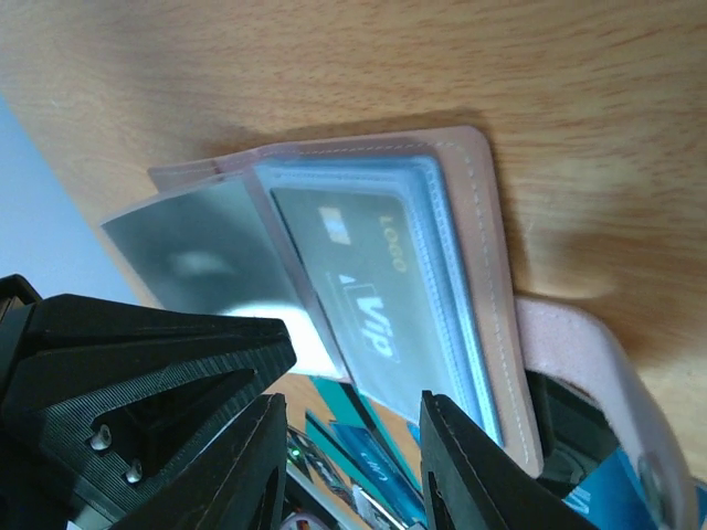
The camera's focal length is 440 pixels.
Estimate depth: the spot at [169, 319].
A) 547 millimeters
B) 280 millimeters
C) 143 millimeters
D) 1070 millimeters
C

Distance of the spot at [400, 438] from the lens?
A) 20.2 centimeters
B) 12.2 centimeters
A

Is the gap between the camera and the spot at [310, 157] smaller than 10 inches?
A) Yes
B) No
A

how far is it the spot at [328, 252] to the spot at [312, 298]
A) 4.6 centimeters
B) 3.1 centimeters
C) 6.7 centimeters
B

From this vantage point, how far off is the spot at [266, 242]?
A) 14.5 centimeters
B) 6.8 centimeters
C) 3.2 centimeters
A

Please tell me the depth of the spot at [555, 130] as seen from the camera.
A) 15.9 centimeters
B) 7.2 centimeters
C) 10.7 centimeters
B

